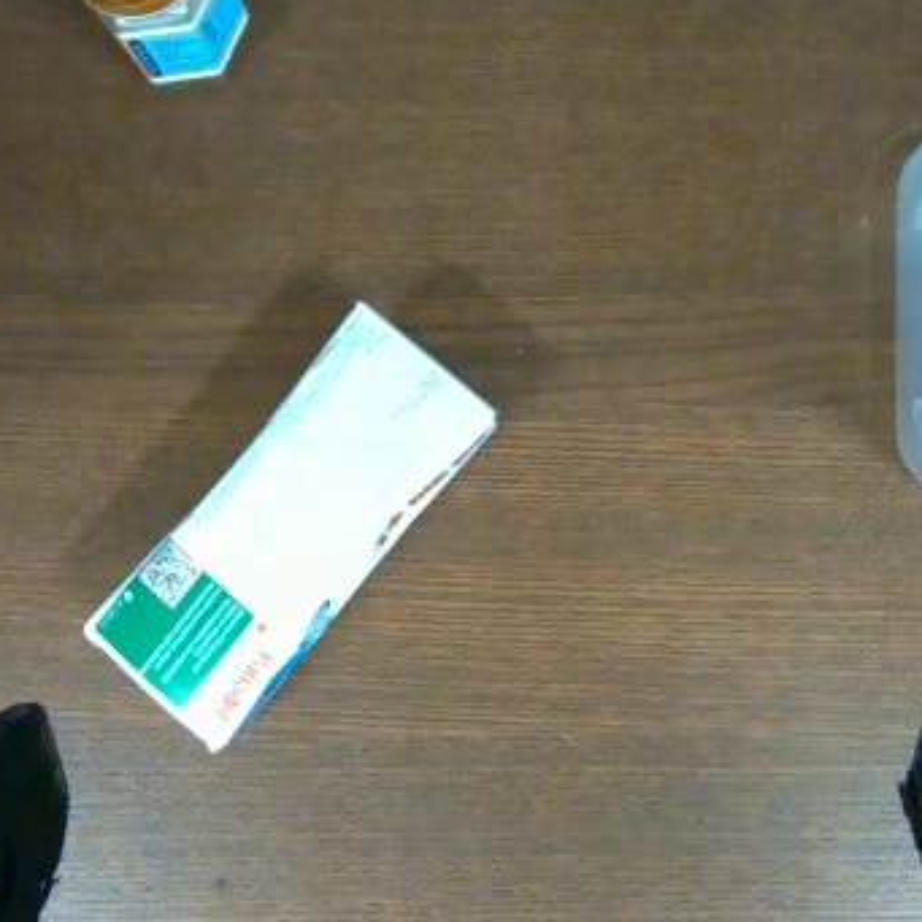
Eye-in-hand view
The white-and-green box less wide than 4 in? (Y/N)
Y
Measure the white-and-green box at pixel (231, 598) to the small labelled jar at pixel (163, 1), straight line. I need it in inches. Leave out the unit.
6.8
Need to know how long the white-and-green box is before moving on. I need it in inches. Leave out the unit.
4.6
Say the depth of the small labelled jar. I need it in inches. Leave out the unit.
9.9
